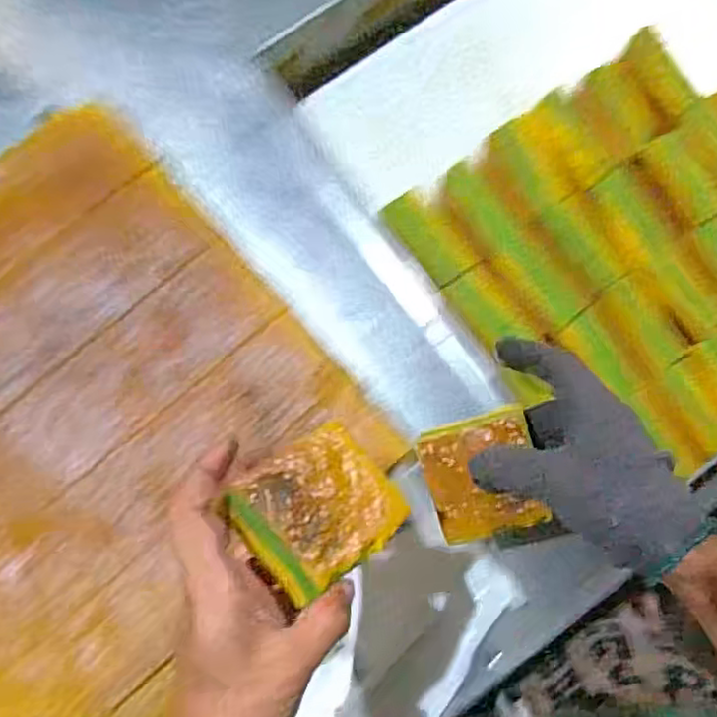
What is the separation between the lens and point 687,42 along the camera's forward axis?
59.6cm

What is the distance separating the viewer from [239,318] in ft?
1.811

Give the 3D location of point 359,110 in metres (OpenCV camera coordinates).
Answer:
(0.007, -0.198, 0.597)

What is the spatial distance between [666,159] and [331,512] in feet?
1.198

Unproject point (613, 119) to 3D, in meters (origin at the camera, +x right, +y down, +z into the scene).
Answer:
(0.193, -0.178, 0.510)

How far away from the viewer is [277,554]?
1.100ft

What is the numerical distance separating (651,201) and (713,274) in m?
0.072

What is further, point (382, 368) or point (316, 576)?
point (382, 368)

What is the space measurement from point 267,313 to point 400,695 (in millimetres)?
316

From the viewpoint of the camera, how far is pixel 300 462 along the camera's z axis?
363mm

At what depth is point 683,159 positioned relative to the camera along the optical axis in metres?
0.494

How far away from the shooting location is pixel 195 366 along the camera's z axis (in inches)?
21.01

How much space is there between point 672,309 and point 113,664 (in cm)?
49.3

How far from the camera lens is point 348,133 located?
23.47 inches

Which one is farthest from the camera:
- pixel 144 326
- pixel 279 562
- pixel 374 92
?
pixel 374 92

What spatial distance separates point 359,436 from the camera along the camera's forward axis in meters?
0.532

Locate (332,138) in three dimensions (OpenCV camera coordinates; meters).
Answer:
(-0.015, -0.175, 0.597)

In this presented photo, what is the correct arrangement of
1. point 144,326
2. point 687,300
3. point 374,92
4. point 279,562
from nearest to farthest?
point 279,562
point 687,300
point 144,326
point 374,92

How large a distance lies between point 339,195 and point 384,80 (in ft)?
0.342

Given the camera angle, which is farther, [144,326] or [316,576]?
[144,326]

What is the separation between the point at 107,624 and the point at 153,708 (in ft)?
0.244

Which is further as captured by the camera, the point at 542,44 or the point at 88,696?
the point at 542,44

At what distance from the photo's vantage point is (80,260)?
0.561m
